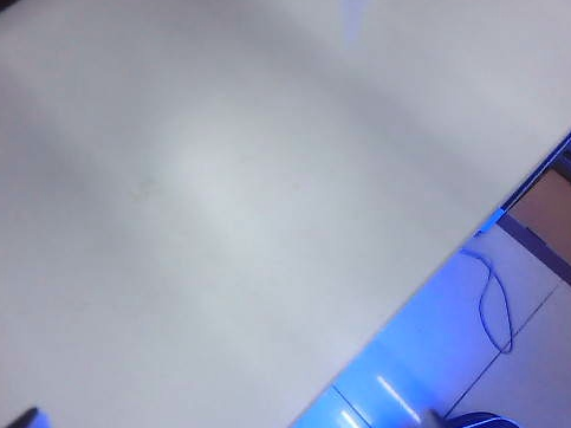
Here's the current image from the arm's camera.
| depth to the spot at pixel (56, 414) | 24.8 cm |
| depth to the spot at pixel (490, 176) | 32.1 cm |
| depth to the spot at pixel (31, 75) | 33.5 cm |
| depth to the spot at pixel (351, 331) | 27.4 cm |
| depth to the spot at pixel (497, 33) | 37.5 cm |
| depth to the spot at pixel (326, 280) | 28.5 cm |
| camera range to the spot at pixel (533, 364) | 111.6 cm |
